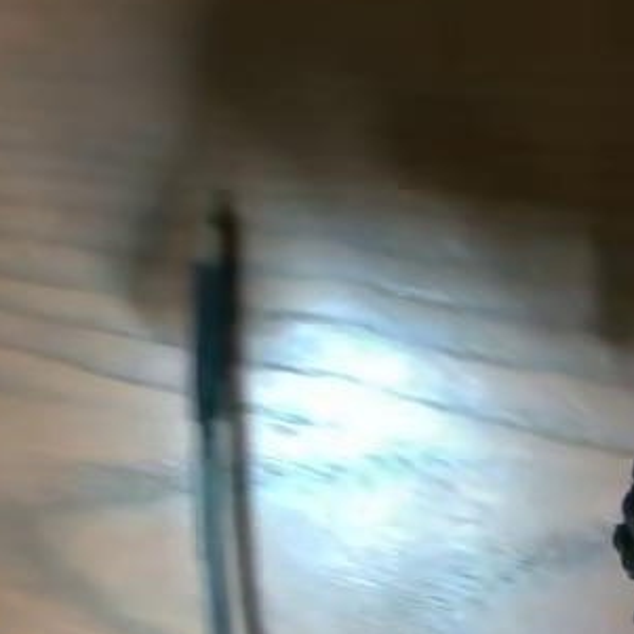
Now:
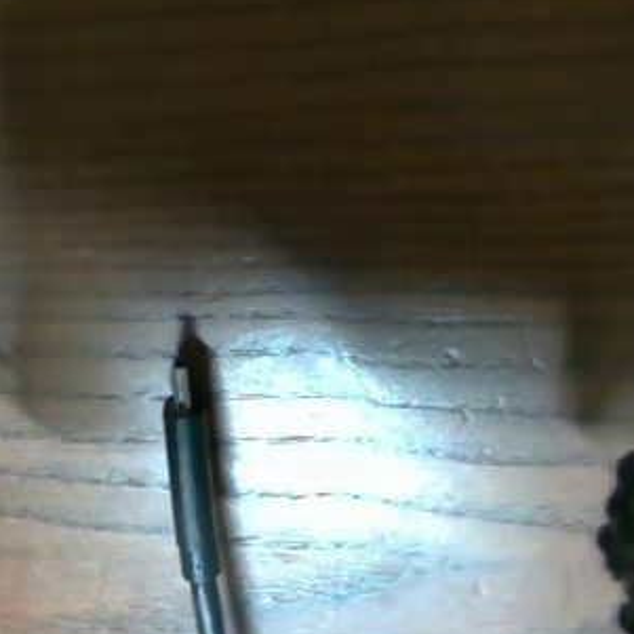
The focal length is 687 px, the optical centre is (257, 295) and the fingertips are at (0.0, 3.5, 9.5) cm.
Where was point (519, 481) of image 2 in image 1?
[512, 384]
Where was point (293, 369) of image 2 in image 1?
[316, 251]
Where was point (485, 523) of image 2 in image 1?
[470, 421]
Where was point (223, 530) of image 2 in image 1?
[234, 396]
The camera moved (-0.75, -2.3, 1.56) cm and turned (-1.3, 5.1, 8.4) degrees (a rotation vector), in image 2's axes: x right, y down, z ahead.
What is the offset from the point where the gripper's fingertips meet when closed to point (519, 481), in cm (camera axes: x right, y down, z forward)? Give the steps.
Same point in image 1: (512, 384)
Lens distortion: small
Without the rotation = (512, 384) rotated by (1.3, -5.1, -8.4) degrees = (453, 333)
Shift in y = 333 - 481 = -148 px
Pixels from centre = 333 - 295 = 38 px
Depth = (focal length * move down - pixels from centre * move ahead) / shift = (687 * (-2.3) - 38 * 1.56) / (-148) = (-1580.1 - 59.28) / (-148) = -1639.38 / (-148) = 11.1 cm
Right of the camera = (x - centre x) * depth / focal length = (519 - 257) * 11.1 / 687 = 4.2 cm
Down from the camera = (y - centre y) * depth / focal length = (481 - 295) * 11.1 / 687 = 3.0 cm
Offset = (right, down, depth) - fingertips = (4.2, 3.0, 11.1) - (0.0, 3.5, 9.5) = (4.2, -0.5, 1.6) cm
Between the fingers? no
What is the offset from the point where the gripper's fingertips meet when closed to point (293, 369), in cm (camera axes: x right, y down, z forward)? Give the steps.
Same point in image 1: (316, 251)
Lens distortion: small
Without the rotation = (316, 251) rotated by (1.3, -5.1, -8.4) degrees = (247, 232)
Shift in y = 232 - 369 = -137 px
Pixels from centre = 232 - 295 = -63 px
Depth = (focal length * move down - pixels from centre * move ahead) / shift = (687 * (-2.3) - (-63) * 1.56) / (-137) = (-1580.1 - (-98.28)) / (-137) = -1481.82 / (-137) = 10.8 cm
Right of the camera = (x - centre x) * depth / focal length = (293 - 257) * 10.8 / 687 = 0.6 cm
Down from the camera = (y - centre y) * depth / focal length = (369 - 295) * 10.8 / 687 = 1.2 cm
Offset = (right, down, depth) - fingertips = (0.6, 1.2, 10.8) - (0.0, 3.5, 9.5) = (0.6, -2.3, 1.3) cm
Between the fingers? no
